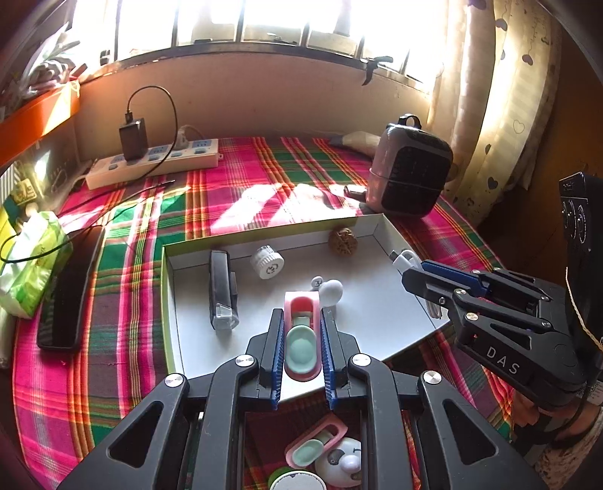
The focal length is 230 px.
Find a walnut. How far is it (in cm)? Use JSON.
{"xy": [342, 241], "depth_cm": 23.4}
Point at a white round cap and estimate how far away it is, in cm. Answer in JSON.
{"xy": [268, 261], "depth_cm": 19.7}
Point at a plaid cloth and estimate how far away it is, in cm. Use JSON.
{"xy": [124, 233], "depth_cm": 22.3}
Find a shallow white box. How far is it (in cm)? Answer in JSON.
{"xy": [170, 298], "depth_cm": 16.9}
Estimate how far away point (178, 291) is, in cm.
19.0
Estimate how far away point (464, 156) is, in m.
0.375
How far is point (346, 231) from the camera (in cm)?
23.5
